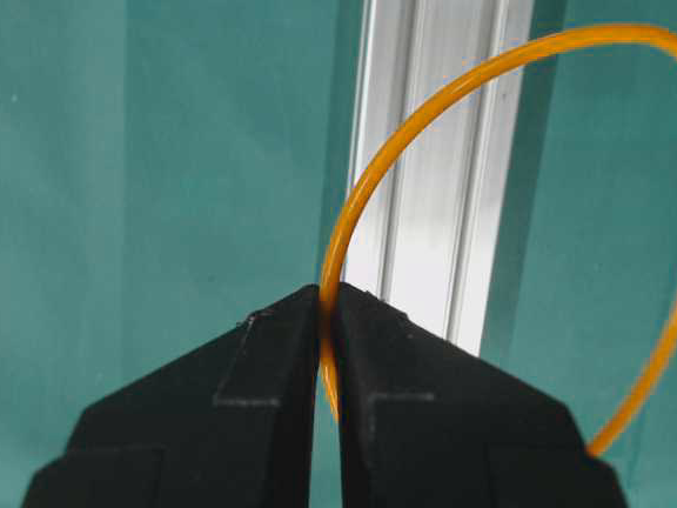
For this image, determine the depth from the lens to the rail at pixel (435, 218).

Looks like 30.3 centimetres.

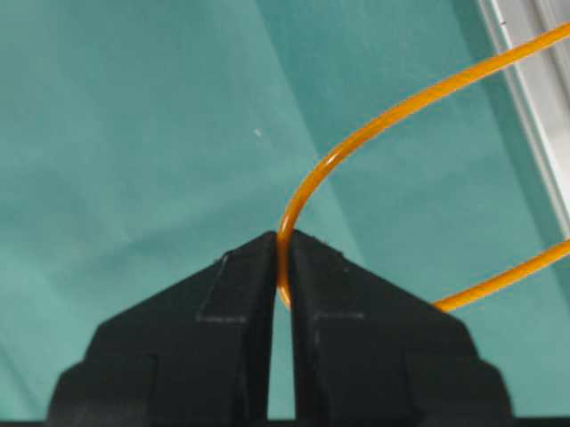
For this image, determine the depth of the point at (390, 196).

Looks like 27.6 centimetres.

